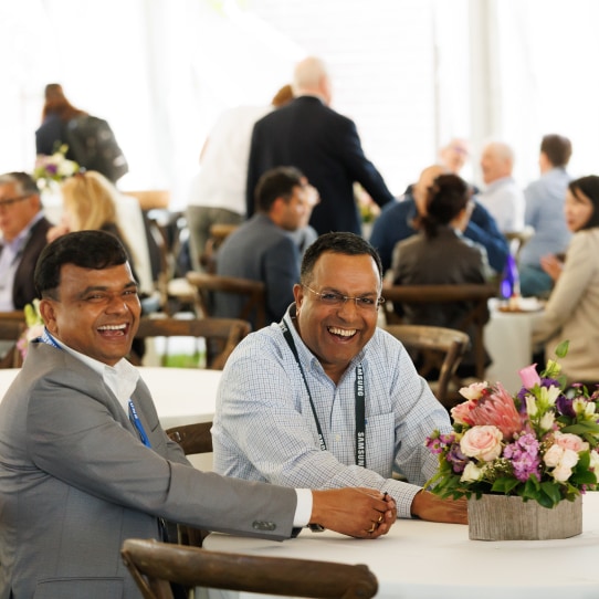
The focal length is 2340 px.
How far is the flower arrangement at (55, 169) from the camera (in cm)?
1375.0
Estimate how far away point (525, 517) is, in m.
3.89
